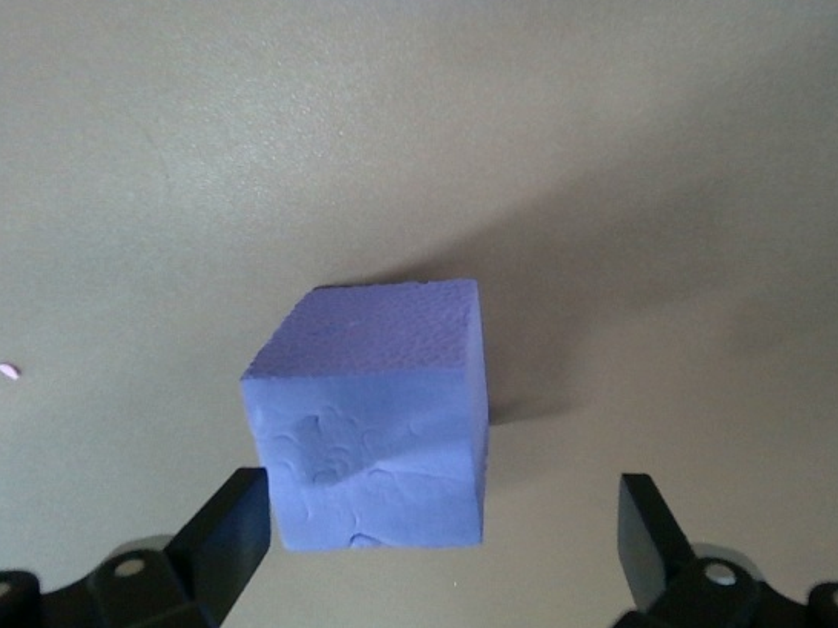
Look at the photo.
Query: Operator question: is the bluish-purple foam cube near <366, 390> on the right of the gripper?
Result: no
